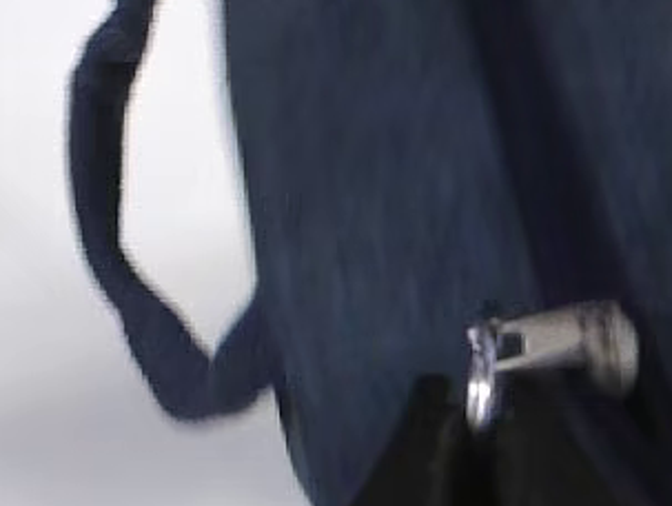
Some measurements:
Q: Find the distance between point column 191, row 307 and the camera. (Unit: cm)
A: 37.5
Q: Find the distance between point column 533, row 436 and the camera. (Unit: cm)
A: 10.0
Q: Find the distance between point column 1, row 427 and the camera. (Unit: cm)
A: 37.6
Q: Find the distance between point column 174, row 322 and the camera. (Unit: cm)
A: 37.4
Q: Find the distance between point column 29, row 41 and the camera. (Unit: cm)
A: 42.3
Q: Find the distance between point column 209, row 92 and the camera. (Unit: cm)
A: 40.2
